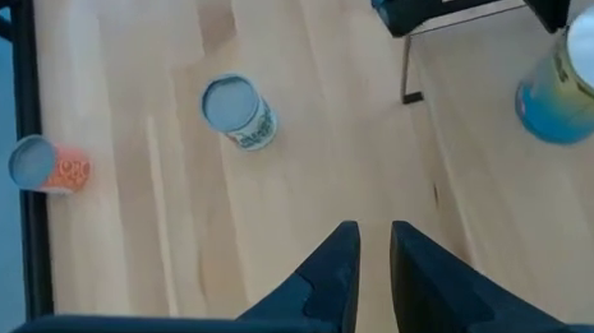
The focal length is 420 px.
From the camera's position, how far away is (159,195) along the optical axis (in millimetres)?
533

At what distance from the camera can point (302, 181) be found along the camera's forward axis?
1.633 feet

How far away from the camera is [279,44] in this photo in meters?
0.543

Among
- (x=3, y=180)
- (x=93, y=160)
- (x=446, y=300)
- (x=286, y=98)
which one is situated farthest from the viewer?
(x=3, y=180)

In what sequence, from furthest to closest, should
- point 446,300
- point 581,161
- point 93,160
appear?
1. point 93,160
2. point 581,161
3. point 446,300

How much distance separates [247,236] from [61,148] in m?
0.252

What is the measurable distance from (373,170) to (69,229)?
39.1 centimetres

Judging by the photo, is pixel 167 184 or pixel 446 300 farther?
pixel 167 184

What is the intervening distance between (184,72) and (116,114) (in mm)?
106

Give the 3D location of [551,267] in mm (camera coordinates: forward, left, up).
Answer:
(288, -188, -75)

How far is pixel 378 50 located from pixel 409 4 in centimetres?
29.9

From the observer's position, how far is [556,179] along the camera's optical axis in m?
0.301

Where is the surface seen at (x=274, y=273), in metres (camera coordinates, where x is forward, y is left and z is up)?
(0.482, 0.026, -0.124)

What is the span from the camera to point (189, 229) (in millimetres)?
515

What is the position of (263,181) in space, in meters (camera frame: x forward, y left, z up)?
(0.508, 0.039, -0.019)

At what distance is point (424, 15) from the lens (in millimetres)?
225

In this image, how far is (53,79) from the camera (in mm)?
603

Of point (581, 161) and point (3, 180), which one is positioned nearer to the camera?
point (581, 161)

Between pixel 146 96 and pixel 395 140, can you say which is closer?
pixel 395 140

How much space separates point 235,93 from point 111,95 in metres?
0.223

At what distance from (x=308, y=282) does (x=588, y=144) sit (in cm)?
32.4

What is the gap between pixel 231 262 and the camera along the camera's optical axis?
1.626ft

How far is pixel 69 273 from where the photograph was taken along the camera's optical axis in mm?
536
